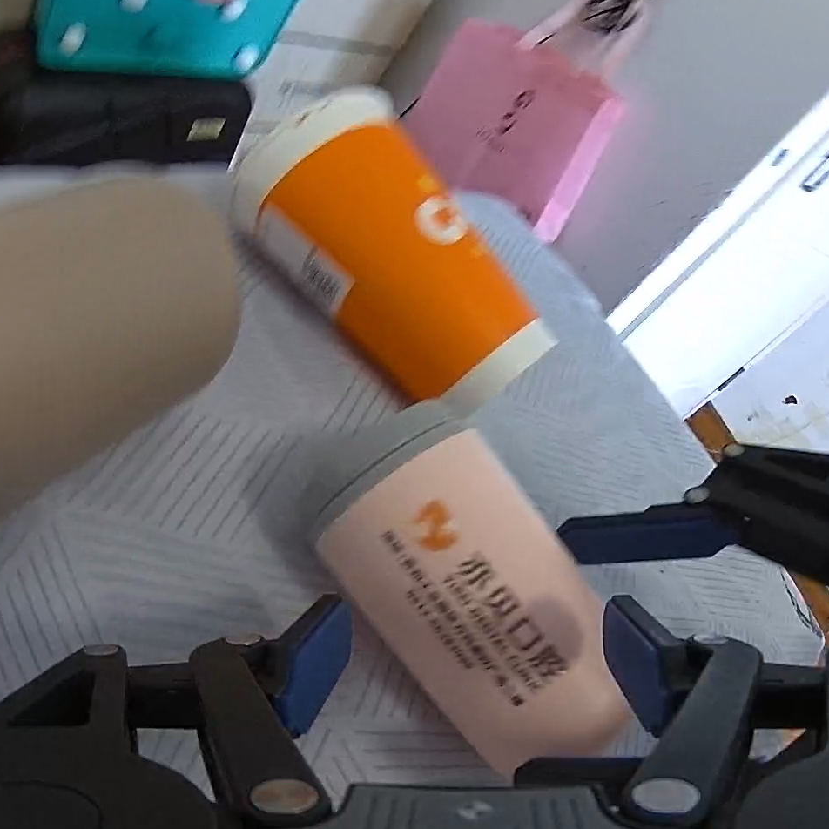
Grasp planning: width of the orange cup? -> Approximately 67 millimeters.
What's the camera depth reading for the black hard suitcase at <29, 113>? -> It's about 480 millimeters away.
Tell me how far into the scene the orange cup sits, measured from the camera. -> 227 millimeters.
